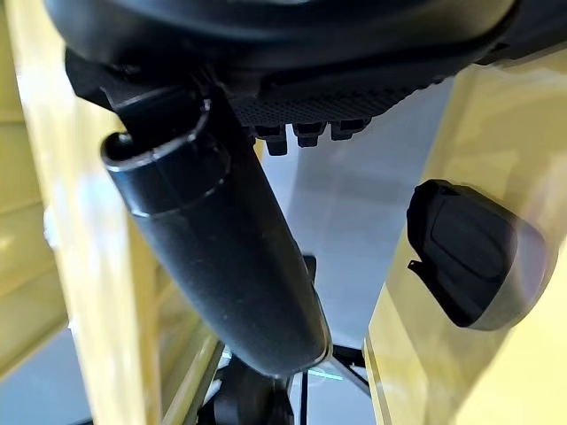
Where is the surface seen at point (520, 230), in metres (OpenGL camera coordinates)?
(0.245, -0.011, -0.277)

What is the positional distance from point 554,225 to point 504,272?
0.062 metres

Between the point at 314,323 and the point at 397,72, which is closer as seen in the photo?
the point at 397,72

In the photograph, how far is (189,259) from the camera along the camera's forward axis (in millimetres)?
70

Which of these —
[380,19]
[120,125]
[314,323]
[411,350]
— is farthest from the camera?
[411,350]

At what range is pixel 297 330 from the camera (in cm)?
9.2

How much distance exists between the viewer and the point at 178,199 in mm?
63

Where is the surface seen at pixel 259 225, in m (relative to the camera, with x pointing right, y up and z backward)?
(-0.007, -0.001, -0.075)

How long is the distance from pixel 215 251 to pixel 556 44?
1.373ft

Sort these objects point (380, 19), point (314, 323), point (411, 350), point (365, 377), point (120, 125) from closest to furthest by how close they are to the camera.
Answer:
point (380, 19)
point (314, 323)
point (120, 125)
point (411, 350)
point (365, 377)

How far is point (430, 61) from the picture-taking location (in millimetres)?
59

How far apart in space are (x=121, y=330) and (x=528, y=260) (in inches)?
14.80

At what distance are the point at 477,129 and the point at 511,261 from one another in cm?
23.6

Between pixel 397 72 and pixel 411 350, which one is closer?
pixel 397 72

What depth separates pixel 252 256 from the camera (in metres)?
0.075

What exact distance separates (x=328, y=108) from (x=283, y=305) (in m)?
0.061

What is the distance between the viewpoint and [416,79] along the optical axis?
0.214 feet

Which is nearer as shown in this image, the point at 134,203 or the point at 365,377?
the point at 134,203

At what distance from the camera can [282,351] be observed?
0.091m

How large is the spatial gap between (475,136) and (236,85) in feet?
1.540

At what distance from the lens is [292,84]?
0.063 m

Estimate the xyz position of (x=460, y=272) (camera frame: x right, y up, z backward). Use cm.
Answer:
(22.7, -6.7, -34.5)

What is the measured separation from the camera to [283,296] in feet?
0.279
